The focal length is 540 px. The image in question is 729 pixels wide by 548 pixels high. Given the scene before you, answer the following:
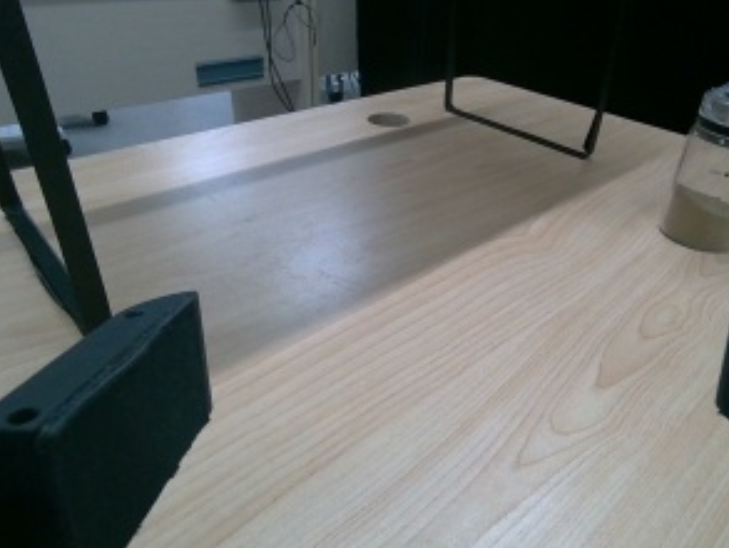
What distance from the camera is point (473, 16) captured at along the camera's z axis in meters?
1.45

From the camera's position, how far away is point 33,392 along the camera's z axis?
0.213 ft

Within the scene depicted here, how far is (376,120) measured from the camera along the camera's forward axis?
69.0cm

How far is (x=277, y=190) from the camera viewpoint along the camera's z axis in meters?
0.51

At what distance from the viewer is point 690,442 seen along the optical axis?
10.57 inches

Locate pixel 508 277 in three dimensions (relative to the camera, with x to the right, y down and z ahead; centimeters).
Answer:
(10.9, 0.3, 40.1)

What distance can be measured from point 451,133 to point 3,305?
0.49 metres

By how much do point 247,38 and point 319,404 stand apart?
1.63 meters

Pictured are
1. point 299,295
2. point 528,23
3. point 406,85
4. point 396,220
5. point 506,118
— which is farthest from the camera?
point 406,85

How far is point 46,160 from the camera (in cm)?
23.6

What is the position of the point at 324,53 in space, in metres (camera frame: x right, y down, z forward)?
(-0.130, -0.730, 1.812)

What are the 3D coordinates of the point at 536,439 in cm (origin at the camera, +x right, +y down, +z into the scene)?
(8.7, 8.4, 26.9)

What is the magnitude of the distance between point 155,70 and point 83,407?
1.72 m

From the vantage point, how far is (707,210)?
413 mm

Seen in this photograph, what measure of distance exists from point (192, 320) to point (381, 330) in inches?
10.22

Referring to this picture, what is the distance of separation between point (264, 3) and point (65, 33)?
0.54 meters

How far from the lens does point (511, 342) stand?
33.7 cm

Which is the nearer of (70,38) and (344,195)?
(344,195)

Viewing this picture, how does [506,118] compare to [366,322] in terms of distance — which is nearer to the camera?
[366,322]

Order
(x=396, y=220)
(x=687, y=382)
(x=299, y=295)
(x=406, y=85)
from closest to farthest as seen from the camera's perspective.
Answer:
1. (x=687, y=382)
2. (x=299, y=295)
3. (x=396, y=220)
4. (x=406, y=85)

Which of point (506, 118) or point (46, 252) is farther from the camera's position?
point (506, 118)

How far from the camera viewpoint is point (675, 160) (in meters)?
0.61

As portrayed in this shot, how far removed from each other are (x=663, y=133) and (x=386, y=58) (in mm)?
1144
